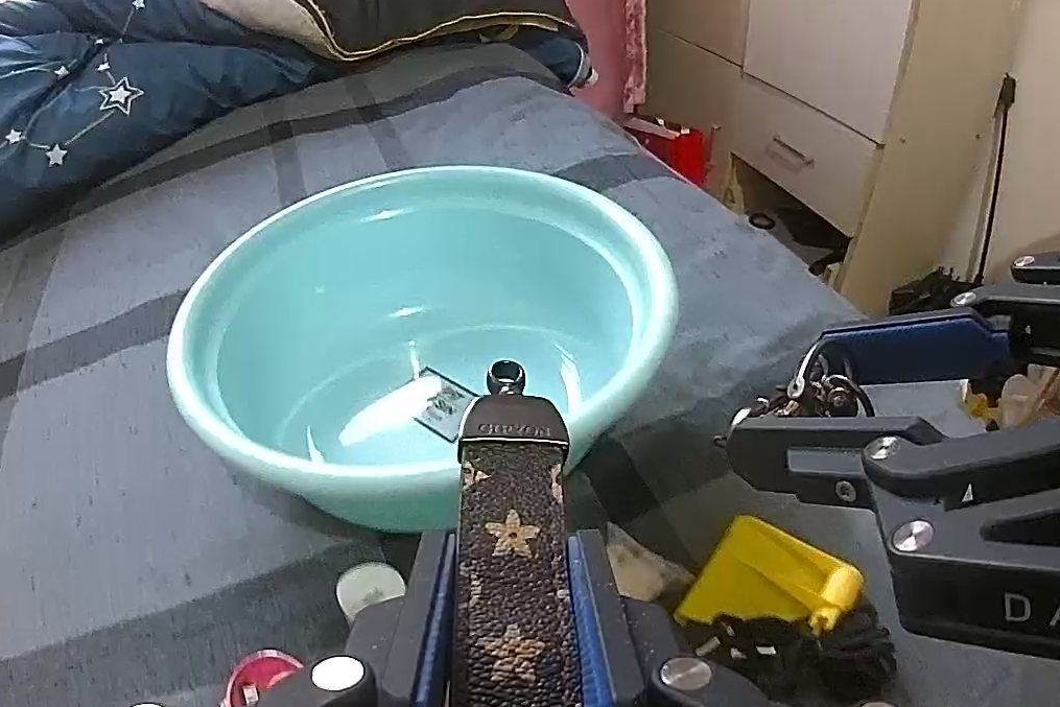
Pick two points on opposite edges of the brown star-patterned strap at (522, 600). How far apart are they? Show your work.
Physical size ~ 1.9 cm
Edge pixels: (456, 602), (572, 600)
Size in the image = sqrt((572 - 456)**2 + (602 - 600)**2) = 116 px
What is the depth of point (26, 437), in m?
0.381
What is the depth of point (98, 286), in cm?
50.8
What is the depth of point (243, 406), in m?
0.340
